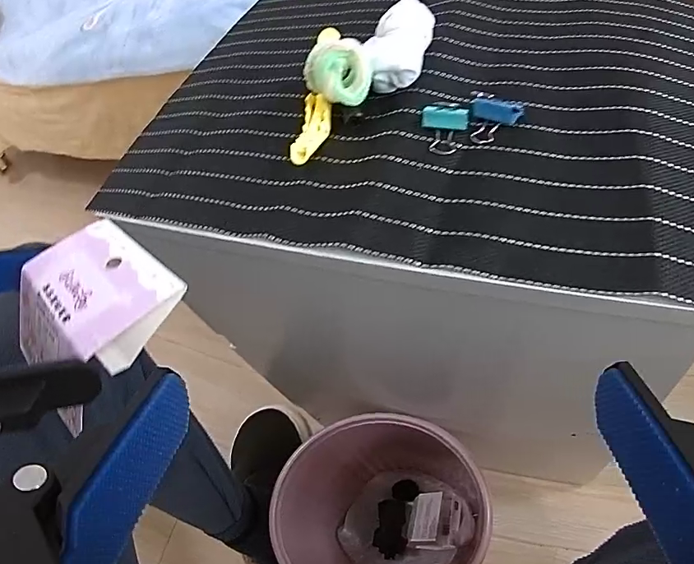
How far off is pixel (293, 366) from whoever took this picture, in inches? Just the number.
19.0
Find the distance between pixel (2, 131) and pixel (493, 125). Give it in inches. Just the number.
55.0
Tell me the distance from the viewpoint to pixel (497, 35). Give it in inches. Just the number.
12.6
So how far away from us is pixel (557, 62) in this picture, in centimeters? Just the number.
28.8
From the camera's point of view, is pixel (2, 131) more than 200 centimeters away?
No.
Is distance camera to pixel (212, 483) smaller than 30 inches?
Yes.
